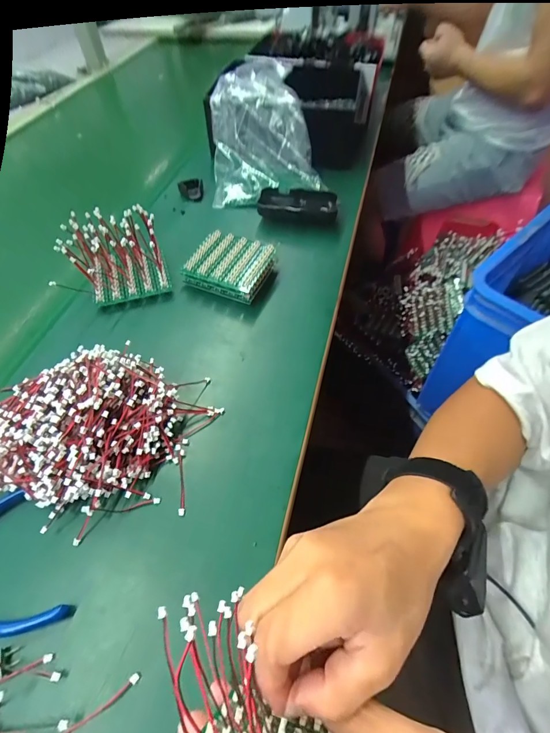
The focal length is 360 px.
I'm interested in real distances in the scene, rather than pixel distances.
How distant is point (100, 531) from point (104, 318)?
234 millimetres

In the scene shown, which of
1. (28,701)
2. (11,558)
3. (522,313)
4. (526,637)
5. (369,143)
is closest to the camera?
(28,701)

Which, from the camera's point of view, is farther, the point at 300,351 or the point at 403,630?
the point at 300,351

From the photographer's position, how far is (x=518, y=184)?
1018mm

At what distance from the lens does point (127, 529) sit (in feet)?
0.904

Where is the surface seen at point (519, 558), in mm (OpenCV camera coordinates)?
(227, 179, 332)

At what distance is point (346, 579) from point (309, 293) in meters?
0.355

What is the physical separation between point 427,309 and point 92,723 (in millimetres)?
754

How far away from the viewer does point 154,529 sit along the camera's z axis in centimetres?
27.5

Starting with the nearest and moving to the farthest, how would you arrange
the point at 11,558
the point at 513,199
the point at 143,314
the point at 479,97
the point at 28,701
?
1. the point at 28,701
2. the point at 11,558
3. the point at 143,314
4. the point at 479,97
5. the point at 513,199

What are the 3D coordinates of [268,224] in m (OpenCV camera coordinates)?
(-0.009, -0.203, 0.510)

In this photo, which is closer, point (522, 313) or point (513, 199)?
point (522, 313)

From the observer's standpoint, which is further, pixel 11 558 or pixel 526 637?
pixel 526 637

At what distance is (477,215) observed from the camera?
3.641 ft

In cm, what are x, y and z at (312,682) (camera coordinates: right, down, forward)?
(1.8, 15.4, 17.3)

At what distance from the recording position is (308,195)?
1.674 ft

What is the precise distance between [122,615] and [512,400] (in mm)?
336

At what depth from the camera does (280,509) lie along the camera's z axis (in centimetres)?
28.4

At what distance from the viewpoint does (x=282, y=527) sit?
0.276 m

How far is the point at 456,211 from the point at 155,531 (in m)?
1.196

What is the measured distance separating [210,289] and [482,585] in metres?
0.361

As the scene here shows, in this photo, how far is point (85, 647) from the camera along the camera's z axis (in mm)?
238

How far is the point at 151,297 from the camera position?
16.67 inches
